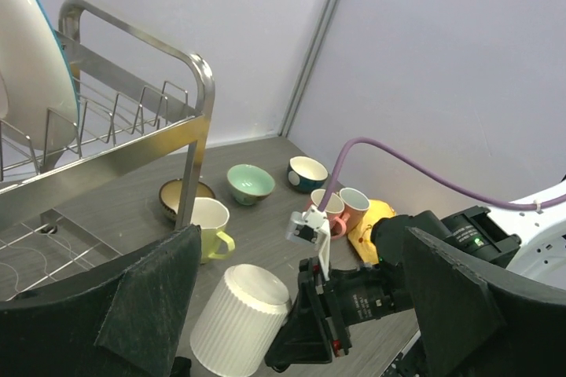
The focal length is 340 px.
the plate @ <11, 23> depth along approach from the jaw tips: 11.8 cm.
the white ribbed mug lateral position vs fingertips: Left 5.8 cm.
the plate @ <11, 23> lateral offset from jaws: Left 16.9 cm.
